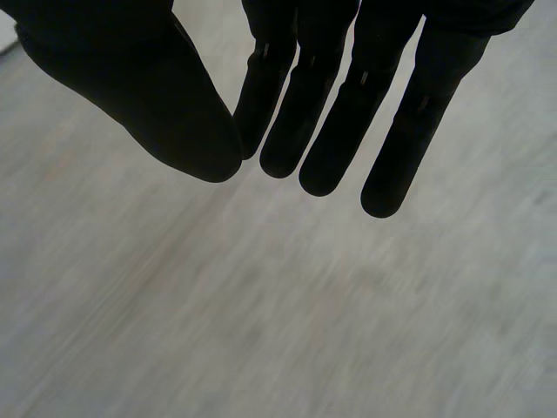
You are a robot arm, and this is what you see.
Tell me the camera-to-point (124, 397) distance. 0.463 meters
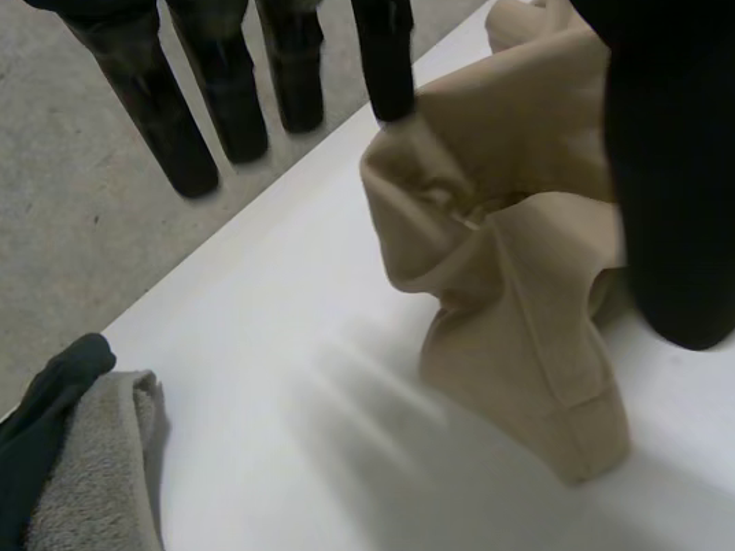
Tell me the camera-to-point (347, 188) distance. 0.505 meters
